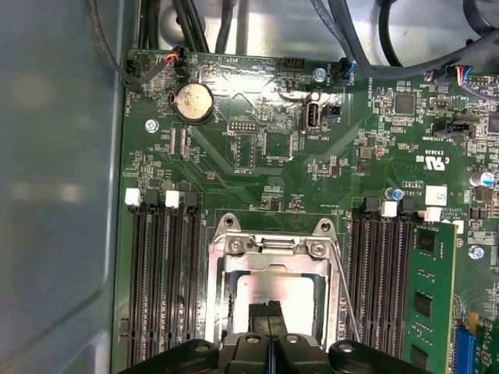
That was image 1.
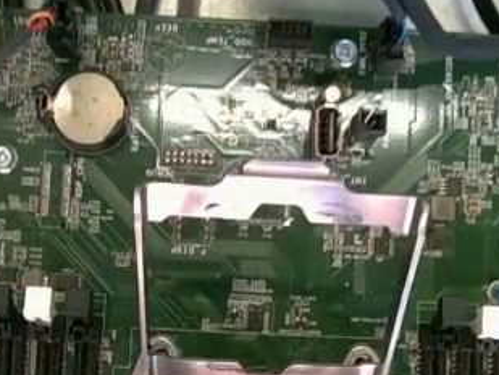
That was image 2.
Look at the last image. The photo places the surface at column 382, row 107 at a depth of 19 cm.
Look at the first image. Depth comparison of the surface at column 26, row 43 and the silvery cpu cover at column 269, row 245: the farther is the silvery cpu cover at column 269, row 245.
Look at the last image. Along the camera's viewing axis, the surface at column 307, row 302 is 18 cm out.
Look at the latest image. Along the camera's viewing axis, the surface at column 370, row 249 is 18 cm out.
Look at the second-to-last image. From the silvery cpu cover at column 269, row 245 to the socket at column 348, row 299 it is 6 cm.
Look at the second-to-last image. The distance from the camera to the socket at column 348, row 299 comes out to 18 cm.
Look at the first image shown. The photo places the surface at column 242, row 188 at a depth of 18 cm.
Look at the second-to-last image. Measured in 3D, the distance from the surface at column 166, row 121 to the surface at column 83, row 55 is 5 cm.
